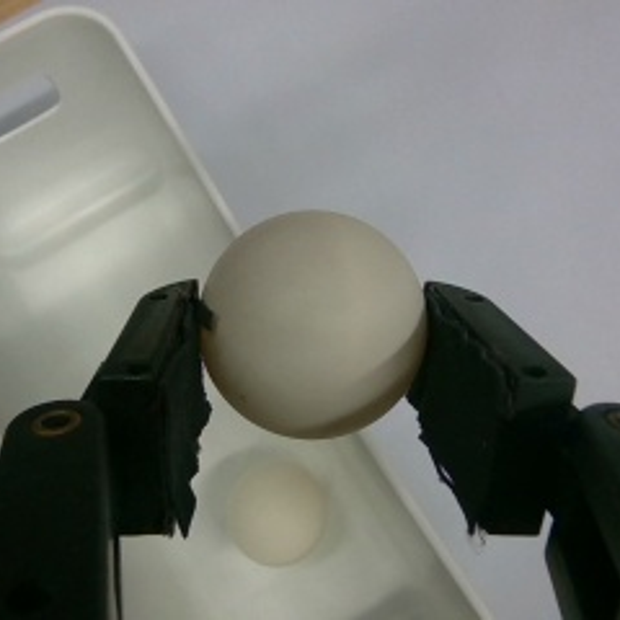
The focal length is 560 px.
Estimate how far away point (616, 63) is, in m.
0.281
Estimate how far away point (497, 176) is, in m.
0.272
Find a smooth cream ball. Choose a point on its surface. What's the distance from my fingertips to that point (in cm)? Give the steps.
Where the fingertips would meet: at (306, 347), depth ≈ 11.4 cm
Smooth cream ball: at (300, 393), depth ≈ 8.9 cm
Forward = object depth − fingertip depth = 8.9 − 11.4 = -2.5 cm
Right of the fingertips ≈ -0.3 cm
Down from the fingertips ≈ 0.6 cm
Straight-line distance = √(forward² + right² + down²) = √((-2.5)² + (-0.3)² + 0.6²) = 2.6 cm
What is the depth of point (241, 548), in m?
0.220
